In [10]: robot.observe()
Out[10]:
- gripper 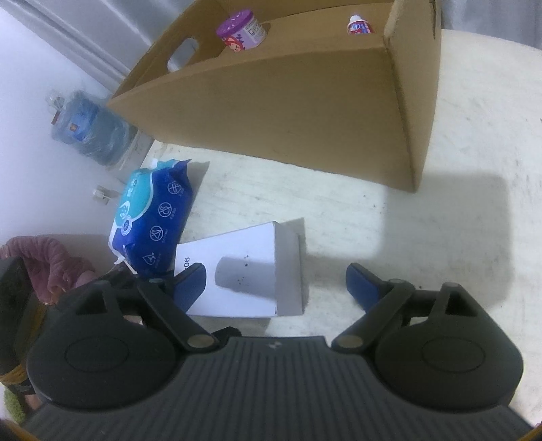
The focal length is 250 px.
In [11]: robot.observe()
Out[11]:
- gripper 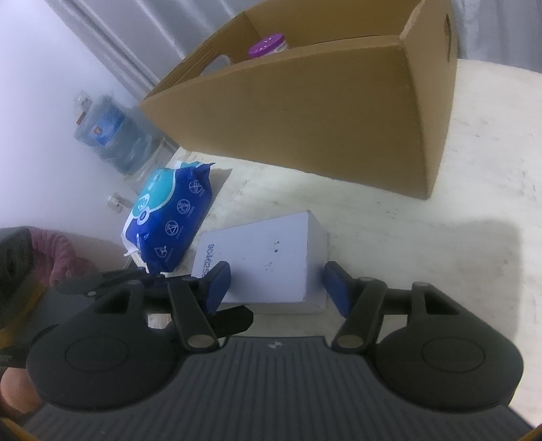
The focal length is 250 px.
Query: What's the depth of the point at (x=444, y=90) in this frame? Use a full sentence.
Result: Measured from the camera, the point at (x=444, y=90) is 0.151 meters away.
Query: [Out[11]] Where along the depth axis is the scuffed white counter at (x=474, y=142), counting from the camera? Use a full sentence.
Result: As far as I can tell, the scuffed white counter at (x=474, y=142) is 0.161 meters from the camera.
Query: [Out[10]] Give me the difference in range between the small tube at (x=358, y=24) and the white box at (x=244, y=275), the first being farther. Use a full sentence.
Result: Seen from the camera, the small tube at (x=358, y=24) lies further off than the white box at (x=244, y=275) by about 0.039 meters.
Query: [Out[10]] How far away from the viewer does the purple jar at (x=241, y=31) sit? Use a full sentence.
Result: The z-distance from the camera to the purple jar at (x=241, y=31) is 0.320 meters.
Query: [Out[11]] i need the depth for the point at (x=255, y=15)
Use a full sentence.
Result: From where the picture was taken, the point at (x=255, y=15) is about 0.396 meters away.
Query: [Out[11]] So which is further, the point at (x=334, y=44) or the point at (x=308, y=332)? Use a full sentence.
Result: Of the point at (x=334, y=44) and the point at (x=308, y=332), the more remote from the camera is the point at (x=308, y=332).
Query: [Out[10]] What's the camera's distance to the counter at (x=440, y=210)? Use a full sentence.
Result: The camera is separated from the counter at (x=440, y=210) by 0.150 meters.
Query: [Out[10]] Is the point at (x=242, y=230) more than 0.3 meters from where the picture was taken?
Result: No
